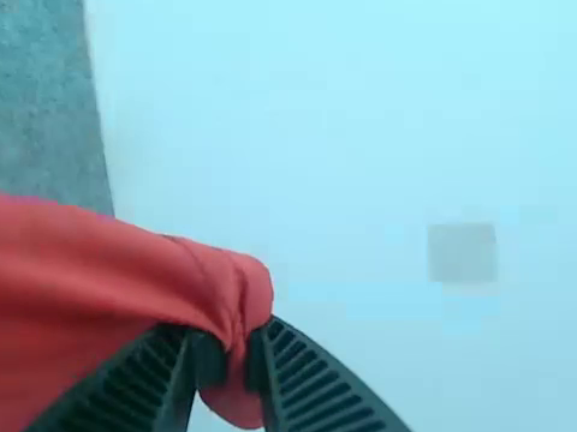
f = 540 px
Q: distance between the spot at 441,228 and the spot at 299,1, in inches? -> Around 10.4 inches
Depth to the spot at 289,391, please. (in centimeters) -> Around 9.8 centimeters
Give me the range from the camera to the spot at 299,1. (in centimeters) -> Around 54.0 centimeters
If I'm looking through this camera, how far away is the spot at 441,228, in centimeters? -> Around 53.0 centimeters
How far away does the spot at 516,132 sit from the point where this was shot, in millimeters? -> Around 508 millimeters
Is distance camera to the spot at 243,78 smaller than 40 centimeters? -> No
